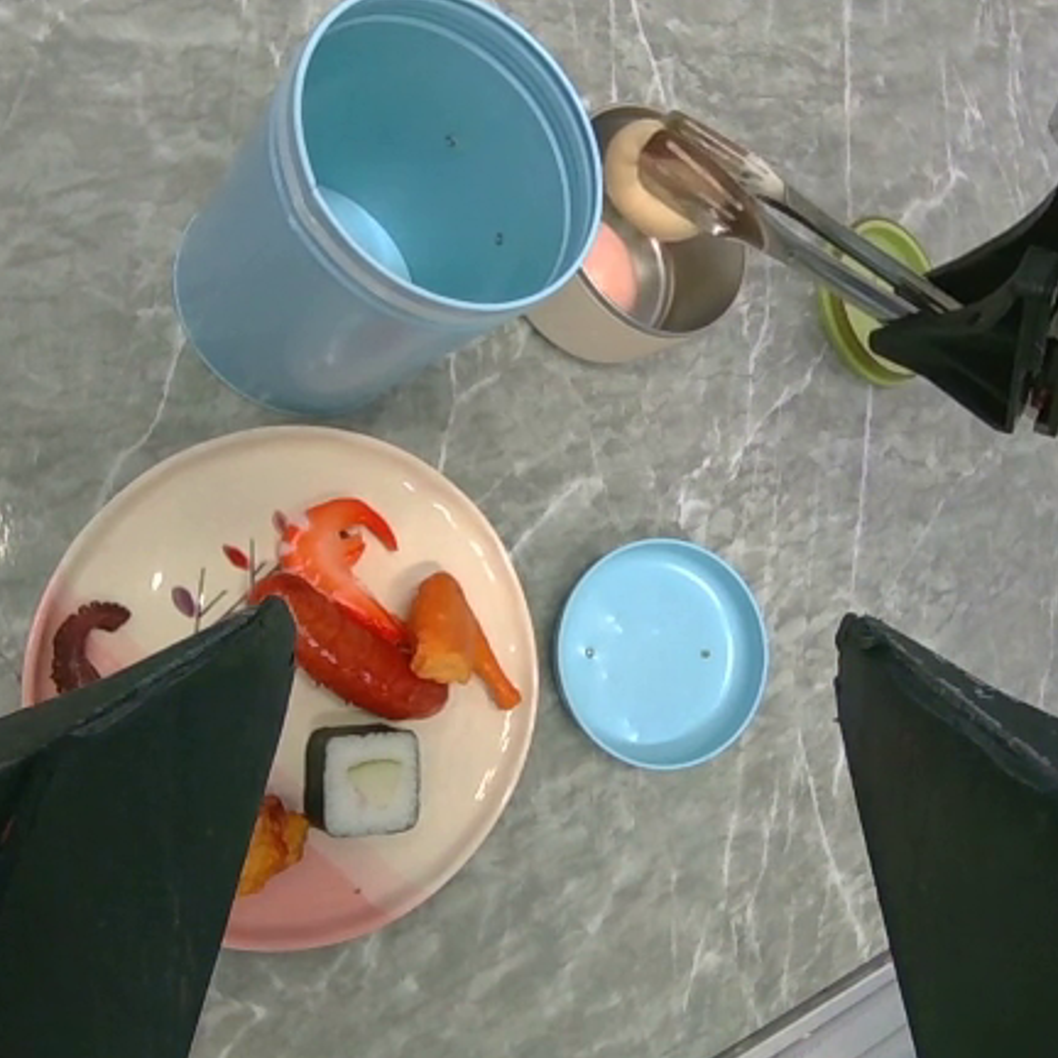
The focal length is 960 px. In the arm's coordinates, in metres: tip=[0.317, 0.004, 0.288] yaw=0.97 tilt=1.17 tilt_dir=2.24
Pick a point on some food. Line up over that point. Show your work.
Food: pixel (361, 770)
Spot straight below the gripper: (186, 671)
Error right in the picture ≈ 0.063 m
Error up in the picture ≈ -0.038 m
Picture right, in the arm's axes = (cos(yaw), sin(yaw)) = (cos(0.97), sin(0.97)) = (0.565, 0.825)
Picture up, in the arm's axes = (-sin(yaw), cos(yaw)) = (-0.825, 0.565)
Move = error right * picture right + error up * picture up = 0.063 * (0.565, 0.825) + (-0.038) * (-0.825, 0.565) = (0.067, 0.031) m
Target = tip + move = (0.317, 0.004) + (0.067, 0.031) = (0.384, 0.035) m
Length of the move = sqrt(0.067^2 + 0.031^2) = 0.074 m
Lined up before the move (within 0.02 m)? 0.074 >= 0.02, so no
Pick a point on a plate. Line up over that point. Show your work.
Plate: pixel (660, 645)
Spot straight below the gripper: (186, 671)
Error right in the picture ≈ 0.227 m
Error up in the picture ≈ 0.020 m
Picture right, in the arm's axes = (cos(yaw), sin(yaw)) = (cos(0.97), sin(0.97)) = (0.565, 0.825)
Picture up, in the arm's axes = (-sin(yaw), cos(yaw)) = (-0.825, 0.565)
Move = error right * picture right + error up * picture up = 0.227 * (0.565, 0.825) + 0.020 * (-0.825, 0.565) = (0.112, 0.199) m
Target = tip + move = (0.317, 0.004) + (0.112, 0.199) = (0.429, 0.203) m
Length of the move = sqrt(0.112^2 + 0.199^2) = 0.228 m
Lined up before the move (within 0.02 m)? 0.228 >= 0.02, so no
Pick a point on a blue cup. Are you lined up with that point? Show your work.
Blue cup: pixel (410, 199)
Spot straight below the gripper: (186, 671)
Error right in the picture ≈ 0.063 m
Error up in the picture ≈ 0.200 m
Picture right, in the arm's axes = (cos(yaw), sin(yaw)) = (cos(0.97), sin(0.97)) = (0.565, 0.825)
Picture up, in the arm's axes = (-sin(yaw), cos(yaw)) = (-0.825, 0.565)
Move = error right * picture right + error up * picture up = 0.063 * (0.565, 0.825) + 0.200 * (-0.825, 0.565) = (-0.129, 0.165) m
Target = tip + move = (0.317, 0.004) + (-0.129, 0.165) = (0.188, 0.169) m
Length of the move = sqrt((-0.129)^2 + 0.165^2) = 0.209 m
Lined up (within 0.02 m)? 0.209 >= 0.02, so no
